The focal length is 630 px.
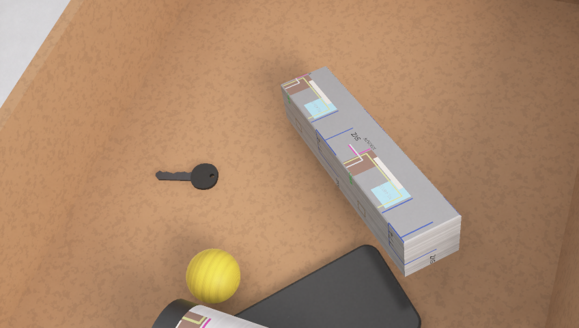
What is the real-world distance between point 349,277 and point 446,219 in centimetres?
10.0

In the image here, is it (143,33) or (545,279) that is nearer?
(545,279)

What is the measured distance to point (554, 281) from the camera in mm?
447

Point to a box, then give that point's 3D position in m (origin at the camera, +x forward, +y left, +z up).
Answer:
[372, 172], at (0.429, -0.056, -0.006)

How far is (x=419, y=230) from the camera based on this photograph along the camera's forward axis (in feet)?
1.281

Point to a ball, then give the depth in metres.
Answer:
(213, 276), 0.446 metres

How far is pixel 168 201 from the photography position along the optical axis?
20.52 inches

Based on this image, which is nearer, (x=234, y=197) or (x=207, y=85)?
(x=234, y=197)

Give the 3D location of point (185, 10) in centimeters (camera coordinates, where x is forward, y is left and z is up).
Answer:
(61.6, 10.1, 14.9)

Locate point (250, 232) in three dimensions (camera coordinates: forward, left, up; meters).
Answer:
(0.498, 0.031, -0.054)

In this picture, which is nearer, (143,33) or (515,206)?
(515,206)

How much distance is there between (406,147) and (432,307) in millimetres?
132

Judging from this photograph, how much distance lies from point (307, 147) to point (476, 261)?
16.2 centimetres

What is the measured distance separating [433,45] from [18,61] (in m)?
0.398

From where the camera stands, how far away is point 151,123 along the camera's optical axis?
56.0 cm

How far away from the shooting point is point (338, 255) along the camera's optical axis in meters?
0.480

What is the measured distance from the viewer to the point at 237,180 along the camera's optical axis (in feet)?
1.712

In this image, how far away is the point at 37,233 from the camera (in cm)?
49.8

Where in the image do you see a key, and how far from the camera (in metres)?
(194, 177), 0.525 metres

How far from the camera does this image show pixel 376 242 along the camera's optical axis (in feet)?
1.575
